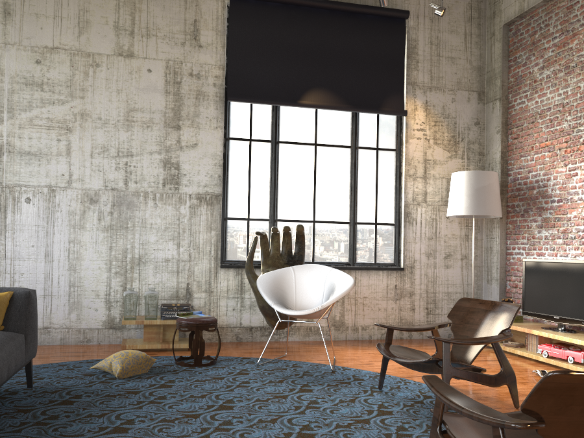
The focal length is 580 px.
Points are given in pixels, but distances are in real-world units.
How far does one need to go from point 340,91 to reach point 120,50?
2847mm

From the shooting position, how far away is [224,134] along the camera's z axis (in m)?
7.42

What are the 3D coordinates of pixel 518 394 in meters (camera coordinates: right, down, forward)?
(1.75, 1.36, 4.42)

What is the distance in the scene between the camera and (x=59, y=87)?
689cm

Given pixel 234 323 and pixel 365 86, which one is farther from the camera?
pixel 365 86

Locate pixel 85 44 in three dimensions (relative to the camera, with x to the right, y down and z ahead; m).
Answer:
(-2.49, -2.10, 6.98)

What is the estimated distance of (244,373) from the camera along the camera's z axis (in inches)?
213

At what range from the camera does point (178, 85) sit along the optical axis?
7.24m

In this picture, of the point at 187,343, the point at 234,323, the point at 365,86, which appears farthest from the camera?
the point at 365,86

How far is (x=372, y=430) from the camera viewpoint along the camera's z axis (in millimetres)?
3769

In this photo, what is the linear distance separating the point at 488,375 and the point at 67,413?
3.08 metres

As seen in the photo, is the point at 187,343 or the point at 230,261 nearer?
the point at 187,343

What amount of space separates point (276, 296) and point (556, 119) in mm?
4050

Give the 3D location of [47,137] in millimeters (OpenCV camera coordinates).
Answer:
(-2891, -959, 6824)

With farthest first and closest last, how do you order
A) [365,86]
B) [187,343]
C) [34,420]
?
[365,86] → [187,343] → [34,420]

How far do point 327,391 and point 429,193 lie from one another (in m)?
4.04

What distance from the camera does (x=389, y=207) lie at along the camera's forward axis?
7988mm

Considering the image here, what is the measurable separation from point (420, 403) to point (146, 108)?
477 cm

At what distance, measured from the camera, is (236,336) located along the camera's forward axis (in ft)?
23.8

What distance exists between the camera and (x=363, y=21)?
7861mm

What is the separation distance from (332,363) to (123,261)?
2836mm

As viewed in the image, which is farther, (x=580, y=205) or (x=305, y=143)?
(x=305, y=143)

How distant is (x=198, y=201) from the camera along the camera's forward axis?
7229 millimetres
